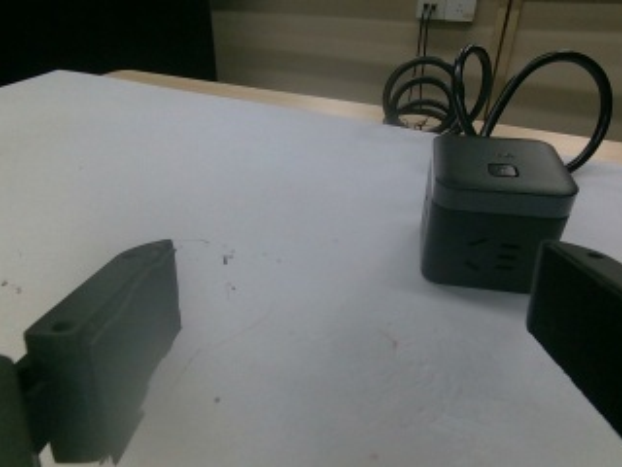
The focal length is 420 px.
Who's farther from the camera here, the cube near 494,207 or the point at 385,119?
Probably the point at 385,119.
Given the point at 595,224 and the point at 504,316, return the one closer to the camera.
The nearer one is the point at 504,316.
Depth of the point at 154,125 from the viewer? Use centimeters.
Estimated at 40.4 cm.
